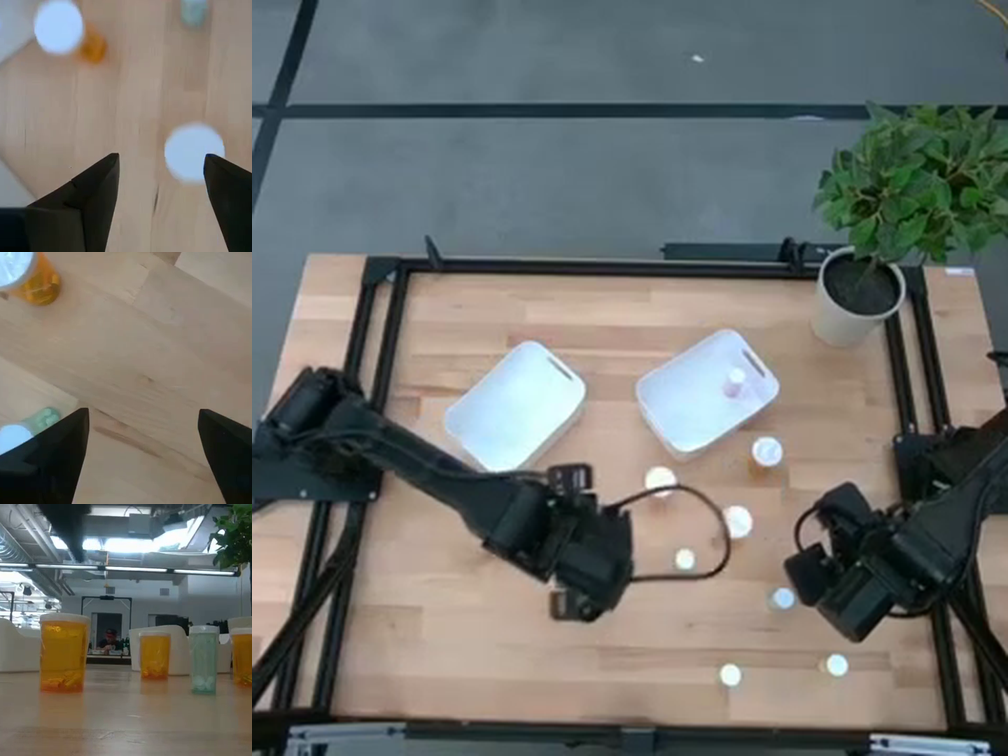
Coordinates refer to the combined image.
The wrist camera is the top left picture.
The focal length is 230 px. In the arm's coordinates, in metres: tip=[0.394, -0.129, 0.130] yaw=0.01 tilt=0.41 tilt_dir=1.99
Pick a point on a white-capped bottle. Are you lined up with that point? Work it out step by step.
White-capped bottle: pixel (193, 151)
Spot straight below the gripper: (169, 155)
Offset right in the picture ≈ 0.018 m
Offset up in the picture ≈ 0.003 m
Picture right, in the arm's axes = (cos(yaw), sin(yaw)) = (cos(0.01), sin(0.01)) = (1.000, 0.010)
Picture up, in the arm's axes = (-sin(yaw), cos(yaw)) = (-0.010, 1.000)
Move = offset right · picture right + offset up · picture up = 0.018 · (1.000, 0.010) + 0.003 · (-0.010, 1.000) = (0.018, 0.003) m
Target = tip + move = (0.394, -0.129) + (0.018, 0.003) = (0.412, -0.126) m
Length of the move = √(0.018² + 0.003²) = 0.018 m
Lined up (within 0.02 m)? 0.018 < 0.02, so yes
